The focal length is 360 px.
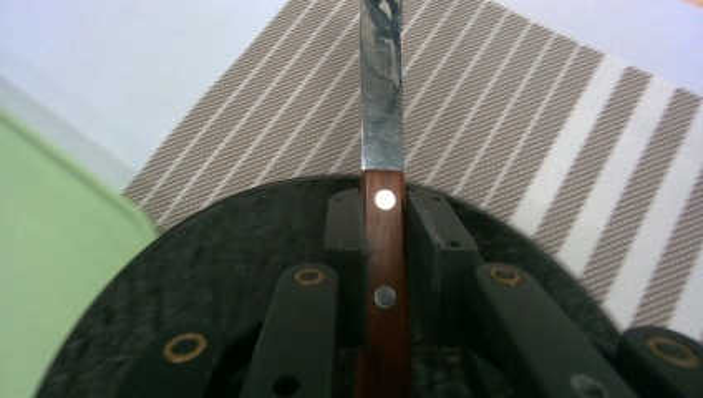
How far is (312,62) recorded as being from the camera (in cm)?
17.8

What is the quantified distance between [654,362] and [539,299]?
1.7 cm

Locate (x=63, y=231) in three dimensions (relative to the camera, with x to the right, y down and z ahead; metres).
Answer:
(-0.127, 0.015, 0.158)

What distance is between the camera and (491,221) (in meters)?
0.126

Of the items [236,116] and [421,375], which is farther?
[236,116]

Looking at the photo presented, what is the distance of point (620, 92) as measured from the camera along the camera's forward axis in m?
0.164

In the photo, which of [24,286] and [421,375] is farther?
[24,286]

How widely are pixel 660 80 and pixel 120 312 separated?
24.7 cm

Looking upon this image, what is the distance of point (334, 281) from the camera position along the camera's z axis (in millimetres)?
69

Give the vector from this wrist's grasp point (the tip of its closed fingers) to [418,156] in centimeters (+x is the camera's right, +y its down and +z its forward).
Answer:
(2.1, -2.5, 4.7)

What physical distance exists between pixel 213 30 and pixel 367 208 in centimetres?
15.1

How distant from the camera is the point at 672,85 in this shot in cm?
16.4

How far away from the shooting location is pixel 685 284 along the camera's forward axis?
0.138 metres

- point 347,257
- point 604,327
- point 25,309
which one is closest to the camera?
point 347,257

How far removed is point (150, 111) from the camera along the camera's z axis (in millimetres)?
175

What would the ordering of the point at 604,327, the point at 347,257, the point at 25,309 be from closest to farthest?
the point at 347,257 < the point at 604,327 < the point at 25,309

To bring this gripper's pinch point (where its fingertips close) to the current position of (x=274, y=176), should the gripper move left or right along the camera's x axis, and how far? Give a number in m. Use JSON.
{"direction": "left", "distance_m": 0.043}

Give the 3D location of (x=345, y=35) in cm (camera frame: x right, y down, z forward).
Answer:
(-0.3, -8.2, 18.1)

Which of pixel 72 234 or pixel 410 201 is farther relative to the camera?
pixel 72 234

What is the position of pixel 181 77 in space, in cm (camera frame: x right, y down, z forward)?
(-8.5, -6.1, 18.0)

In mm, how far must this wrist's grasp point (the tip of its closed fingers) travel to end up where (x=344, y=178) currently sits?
28

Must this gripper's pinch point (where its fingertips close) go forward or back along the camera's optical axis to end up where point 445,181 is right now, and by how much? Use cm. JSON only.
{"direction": "forward", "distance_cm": 4.3}

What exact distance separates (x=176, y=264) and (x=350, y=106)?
3.93 inches

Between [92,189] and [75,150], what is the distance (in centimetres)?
2.5

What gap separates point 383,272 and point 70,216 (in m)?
0.152

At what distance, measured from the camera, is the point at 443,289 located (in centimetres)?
7.5

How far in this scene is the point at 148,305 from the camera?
0.423ft
